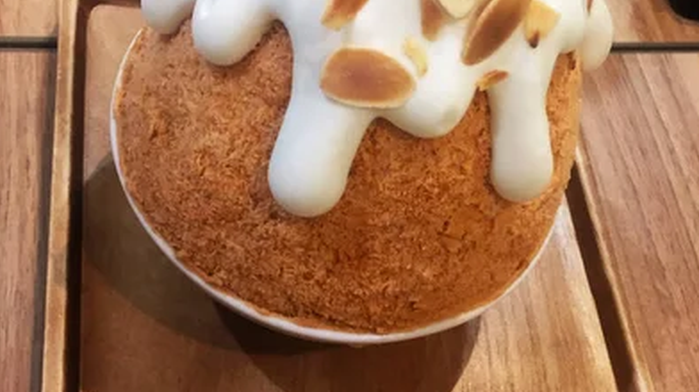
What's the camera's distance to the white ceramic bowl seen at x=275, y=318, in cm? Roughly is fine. Close to 39 centimetres.
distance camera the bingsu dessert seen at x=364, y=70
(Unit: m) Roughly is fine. Its depth is about 0.34 metres.
